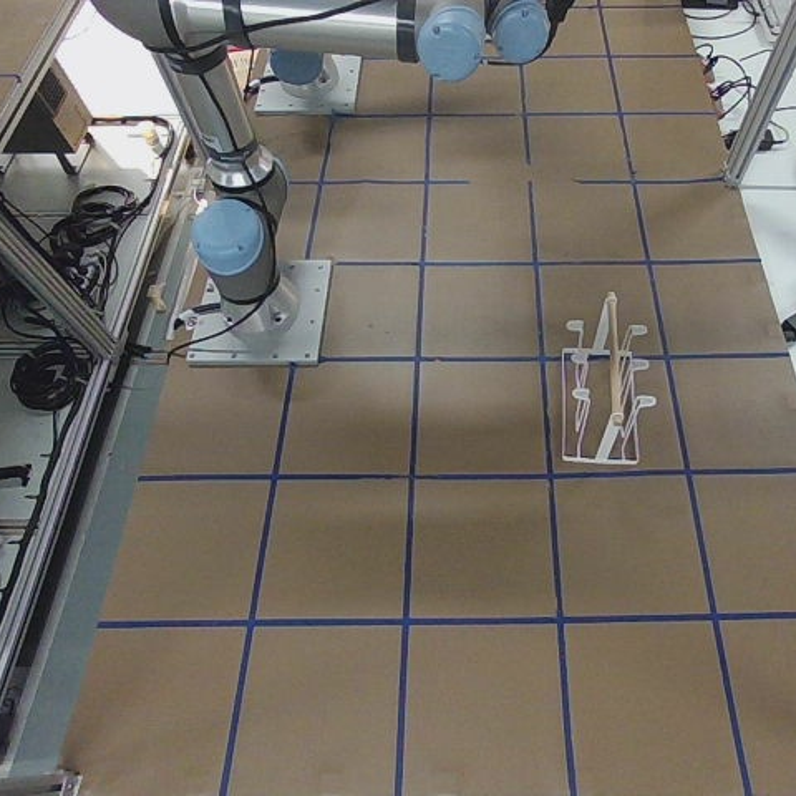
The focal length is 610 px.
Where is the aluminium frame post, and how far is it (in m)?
(760, 133), 1.276 m
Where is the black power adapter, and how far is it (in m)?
(793, 327), 1.272 m
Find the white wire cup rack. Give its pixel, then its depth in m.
(599, 382), 1.146 m
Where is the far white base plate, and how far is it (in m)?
(337, 88), 1.569 m
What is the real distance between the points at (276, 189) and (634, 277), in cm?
72.3
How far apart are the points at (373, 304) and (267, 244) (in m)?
0.249
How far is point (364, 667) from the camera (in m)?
0.913
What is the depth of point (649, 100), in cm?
156.8
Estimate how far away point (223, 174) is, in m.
1.058
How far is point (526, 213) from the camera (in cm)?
137.4
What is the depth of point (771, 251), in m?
1.412
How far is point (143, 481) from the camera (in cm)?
106.1
